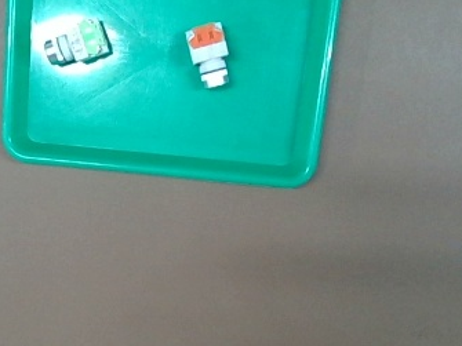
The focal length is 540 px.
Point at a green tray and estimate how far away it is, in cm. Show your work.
Location: (131, 110)
Endpoints: (7, 37), (330, 62)
Size in pixels = √((330 - 7)² + (62 - 37)²) = 324 px
Real size ≈ 33.5 cm
Depth = focal length × real size / size in pixels = 540 × 33.5 / 324 = 55.8 cm
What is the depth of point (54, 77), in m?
0.58
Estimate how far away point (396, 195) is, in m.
0.59
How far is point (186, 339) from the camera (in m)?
0.63
